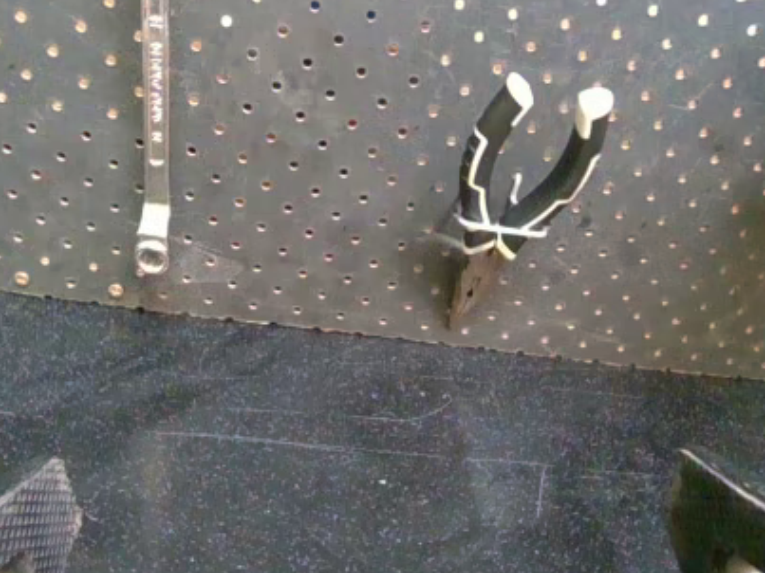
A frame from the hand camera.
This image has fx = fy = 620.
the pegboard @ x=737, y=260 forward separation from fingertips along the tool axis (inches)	10.9
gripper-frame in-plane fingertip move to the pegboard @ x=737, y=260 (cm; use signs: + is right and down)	(21.3, 8.9)
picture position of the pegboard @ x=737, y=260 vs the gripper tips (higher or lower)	higher
